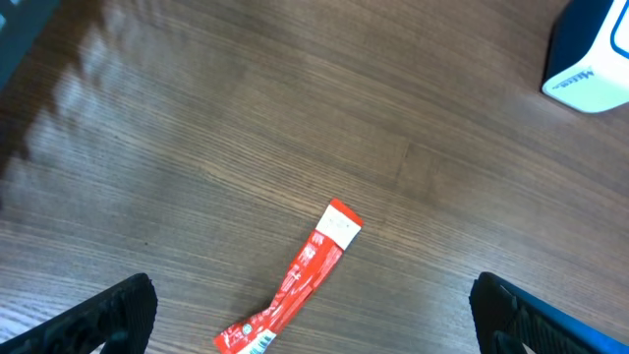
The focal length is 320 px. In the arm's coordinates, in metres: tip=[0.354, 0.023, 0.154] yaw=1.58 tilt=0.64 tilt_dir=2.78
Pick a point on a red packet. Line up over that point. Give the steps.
Red packet: at (246, 338)
Spot straight below the gripper: (258, 247)
Offset right in the picture ≈ -0.008 m
Offset up in the picture ≈ -0.067 m
Picture right, in the arm's axes = (cos(yaw), sin(yaw)) = (cos(1.58), sin(1.58)) = (-0.009, 1.000)
Picture up, in the arm's axes = (-sin(yaw), cos(yaw)) = (-1.000, -0.009)
Move = offset right × picture right + offset up × picture up = -0.008 × (-0.009, 1.000) + (-0.067) × (-1.000, -0.009) = (0.067, -0.007) m
Goal = tip + move = (0.354, 0.023) + (0.067, -0.007) = (0.421, 0.016) m
Length of the move = √(0.067² + (-0.007)²) = 0.067 m
Lined up to begin with (within 0.02 m)? 0.067 ≥ 0.02, so no
